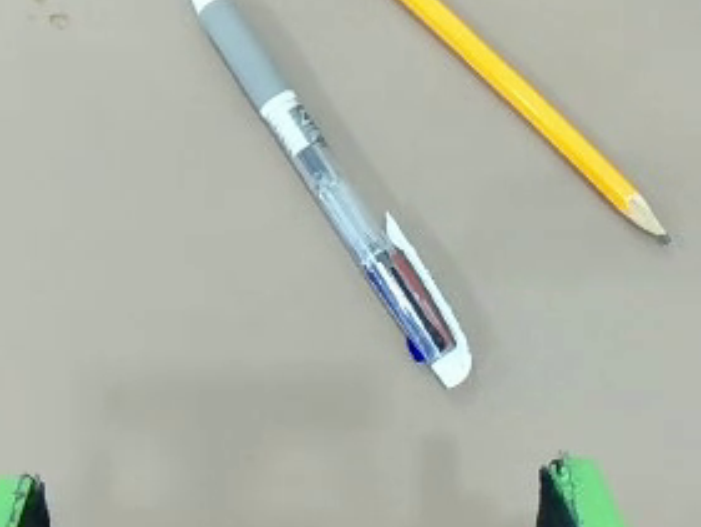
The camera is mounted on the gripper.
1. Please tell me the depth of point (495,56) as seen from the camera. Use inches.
9.7 in.
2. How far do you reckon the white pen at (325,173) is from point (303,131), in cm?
1.3 cm.
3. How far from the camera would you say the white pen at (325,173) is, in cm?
24.5 cm.
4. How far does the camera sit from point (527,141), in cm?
24.9 cm.
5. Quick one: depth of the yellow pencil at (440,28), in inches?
9.8 in.
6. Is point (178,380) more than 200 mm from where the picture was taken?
Yes.
